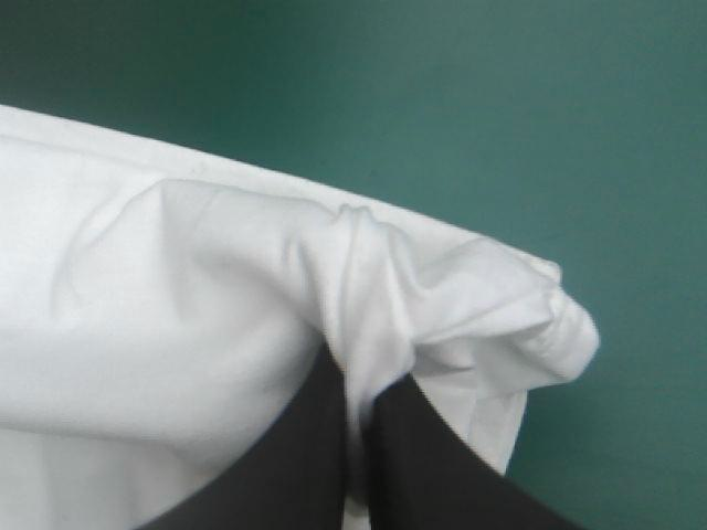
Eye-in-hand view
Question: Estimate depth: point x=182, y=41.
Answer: 17.8 centimetres

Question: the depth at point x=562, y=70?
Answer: 16.3 centimetres

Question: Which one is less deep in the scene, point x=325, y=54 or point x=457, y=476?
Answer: point x=457, y=476

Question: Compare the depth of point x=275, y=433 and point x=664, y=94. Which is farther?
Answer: point x=664, y=94

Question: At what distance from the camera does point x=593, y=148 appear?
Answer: 16.0 centimetres

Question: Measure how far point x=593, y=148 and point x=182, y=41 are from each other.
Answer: 13.2 centimetres

